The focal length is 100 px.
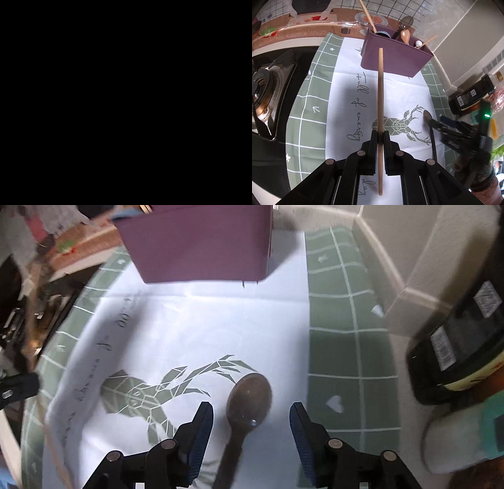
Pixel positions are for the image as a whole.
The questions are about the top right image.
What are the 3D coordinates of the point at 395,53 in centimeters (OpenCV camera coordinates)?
(4.2, -11.7, 22.4)

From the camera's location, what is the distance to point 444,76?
1.077ft

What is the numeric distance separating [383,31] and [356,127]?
199 millimetres

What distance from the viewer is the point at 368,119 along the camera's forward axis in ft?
0.672

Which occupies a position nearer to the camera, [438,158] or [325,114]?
[325,114]

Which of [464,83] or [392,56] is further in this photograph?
[464,83]

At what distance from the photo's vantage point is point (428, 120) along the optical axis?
0.258 m

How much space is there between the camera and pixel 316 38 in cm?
26.5

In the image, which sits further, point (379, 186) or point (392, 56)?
point (392, 56)

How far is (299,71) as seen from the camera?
0.189 meters

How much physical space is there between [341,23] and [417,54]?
269 millimetres

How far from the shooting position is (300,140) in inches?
4.97

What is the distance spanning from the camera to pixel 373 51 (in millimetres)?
214

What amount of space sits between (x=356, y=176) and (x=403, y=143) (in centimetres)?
17.0

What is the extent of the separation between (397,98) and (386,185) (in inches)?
8.03

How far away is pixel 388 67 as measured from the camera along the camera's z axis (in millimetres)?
266

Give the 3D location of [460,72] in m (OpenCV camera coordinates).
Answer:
(0.298, -0.114, 0.270)
